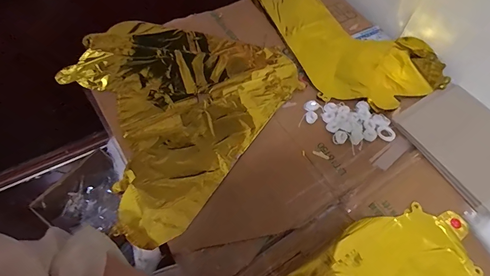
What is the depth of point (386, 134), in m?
0.545
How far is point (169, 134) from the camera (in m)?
0.563
